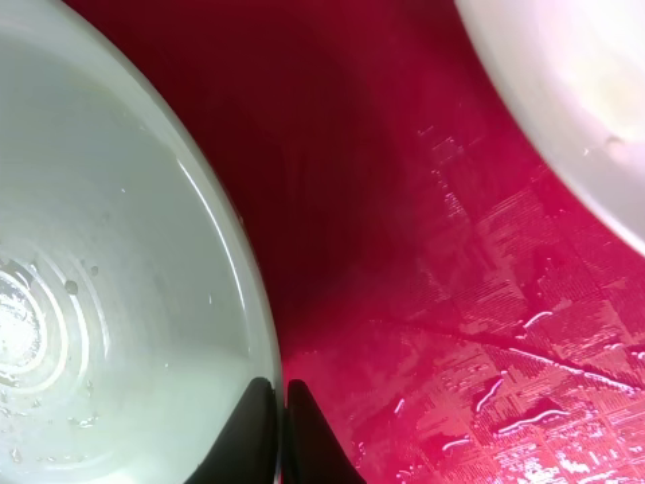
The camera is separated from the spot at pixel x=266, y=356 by 4.3 in.
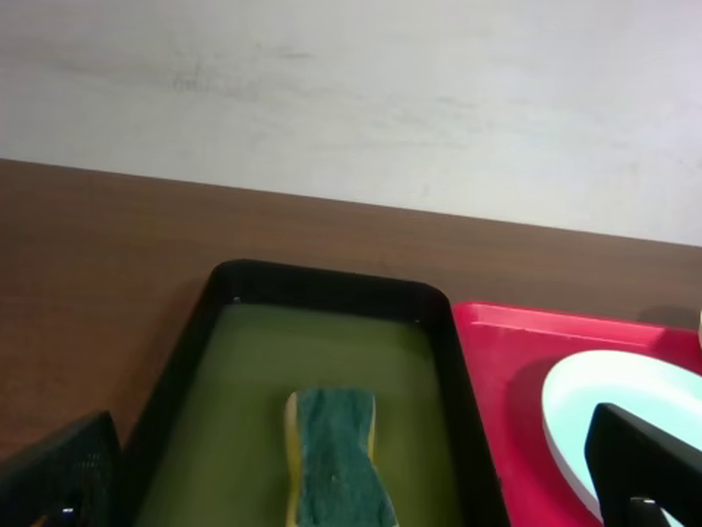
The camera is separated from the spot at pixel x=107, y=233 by 18.6 in.
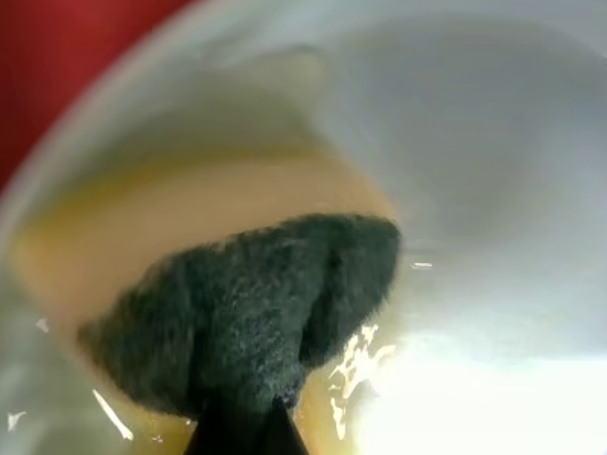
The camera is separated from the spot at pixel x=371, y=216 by 3.8 in.
